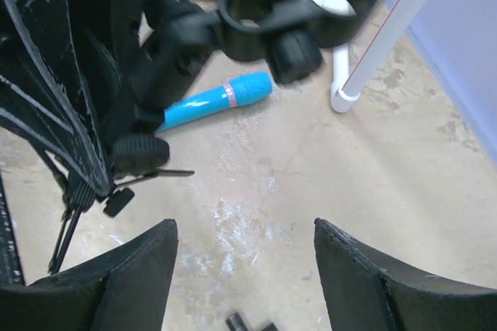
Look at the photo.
- the microphone located at (x=216, y=100) offset from gripper (L/R): left by 4.6 centimeters
- jaw tips to the microphone located at (x=216, y=100) forward along the approach axis: 30.2 centimeters
